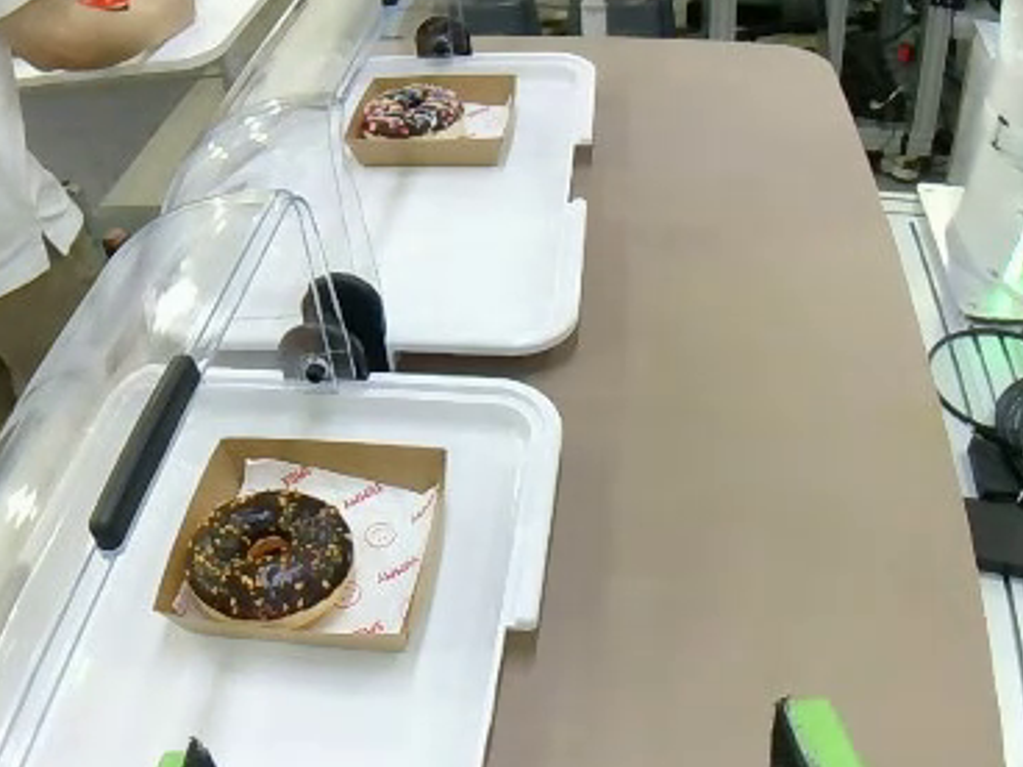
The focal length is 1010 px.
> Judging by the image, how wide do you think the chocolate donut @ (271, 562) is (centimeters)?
9.0 cm.
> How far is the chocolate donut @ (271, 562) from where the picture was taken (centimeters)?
54.5 cm.
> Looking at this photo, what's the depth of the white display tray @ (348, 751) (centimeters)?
48.0 cm.
